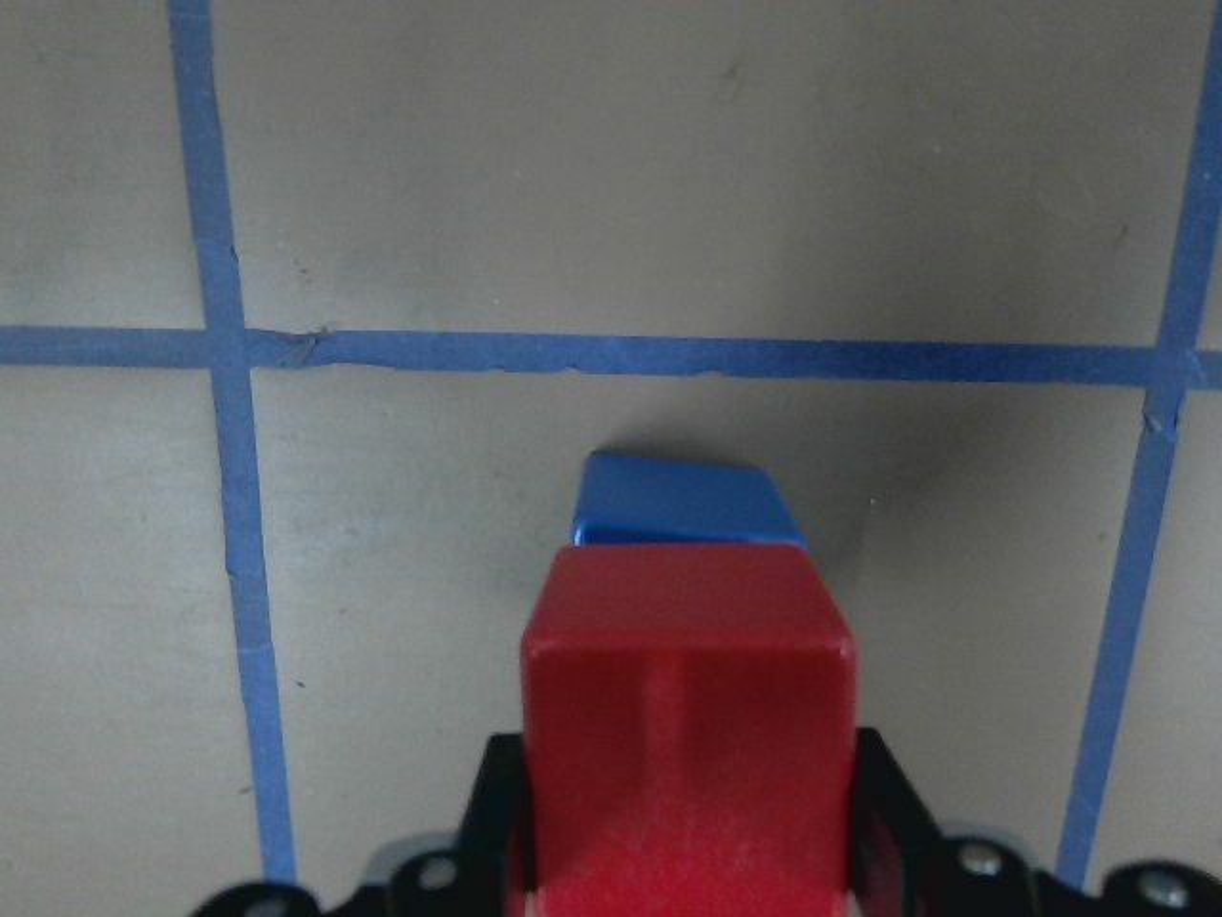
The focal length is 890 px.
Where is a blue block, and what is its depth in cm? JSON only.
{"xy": [678, 501], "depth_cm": 20.1}
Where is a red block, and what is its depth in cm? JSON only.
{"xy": [686, 747], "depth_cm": 13.6}
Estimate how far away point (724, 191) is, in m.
0.212
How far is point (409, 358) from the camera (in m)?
0.225
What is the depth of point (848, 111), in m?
0.207
